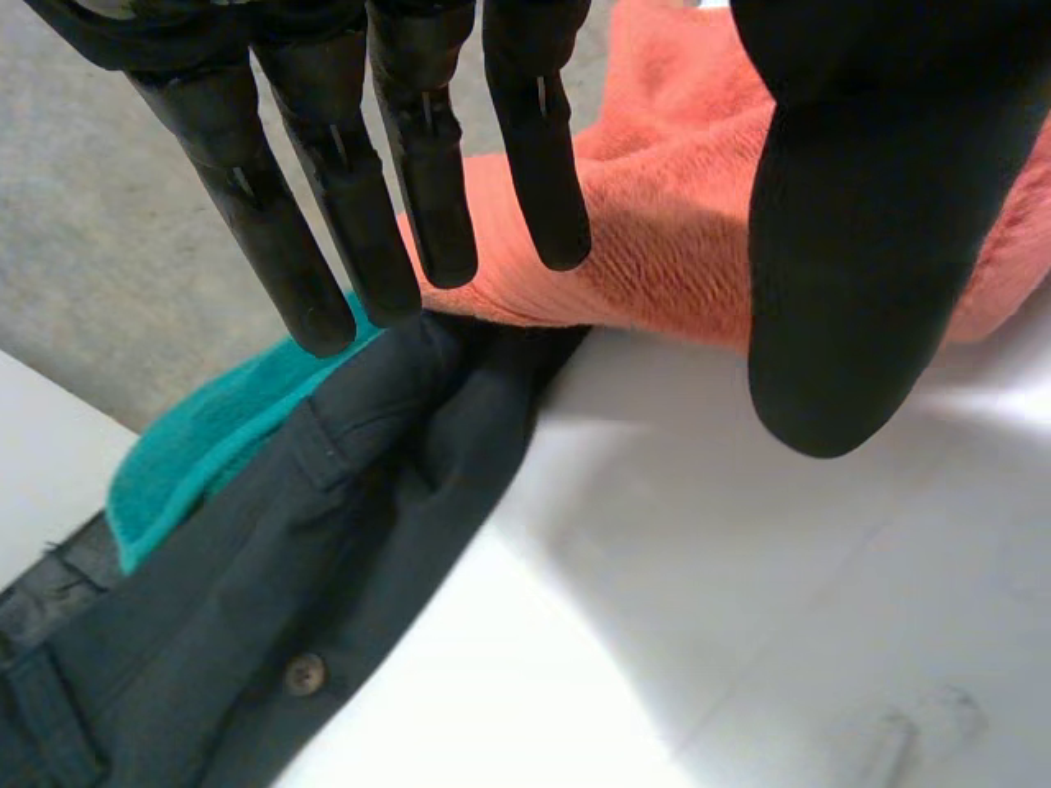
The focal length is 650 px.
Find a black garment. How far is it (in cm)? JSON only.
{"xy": [166, 688], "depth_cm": 22.0}
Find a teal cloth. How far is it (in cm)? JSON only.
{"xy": [206, 439], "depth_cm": 28.5}
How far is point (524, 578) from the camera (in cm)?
20.4
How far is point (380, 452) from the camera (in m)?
0.241
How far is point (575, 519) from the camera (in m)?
0.203
